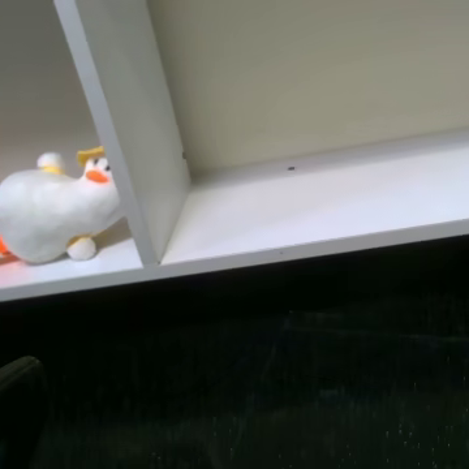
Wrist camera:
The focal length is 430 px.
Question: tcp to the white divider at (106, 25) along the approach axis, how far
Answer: 243 millimetres

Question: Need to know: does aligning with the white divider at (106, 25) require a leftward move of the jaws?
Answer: yes

